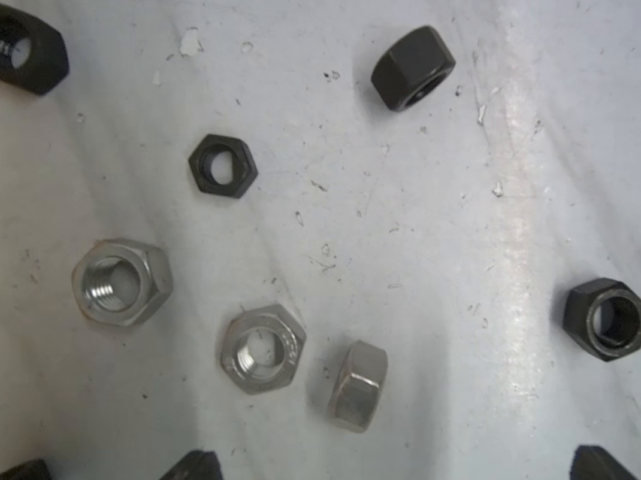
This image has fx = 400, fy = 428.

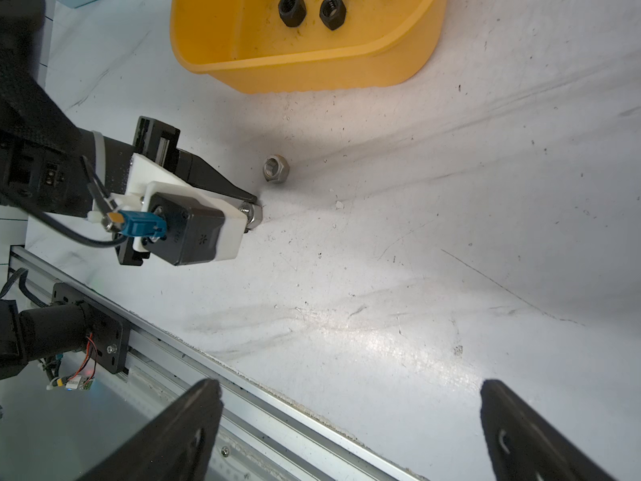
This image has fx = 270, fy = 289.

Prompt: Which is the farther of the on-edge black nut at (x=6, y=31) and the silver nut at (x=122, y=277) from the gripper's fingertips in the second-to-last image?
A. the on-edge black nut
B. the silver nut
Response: A

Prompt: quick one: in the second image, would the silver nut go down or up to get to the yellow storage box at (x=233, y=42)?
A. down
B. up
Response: B

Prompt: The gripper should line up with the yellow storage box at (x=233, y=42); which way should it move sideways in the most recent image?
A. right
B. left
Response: B

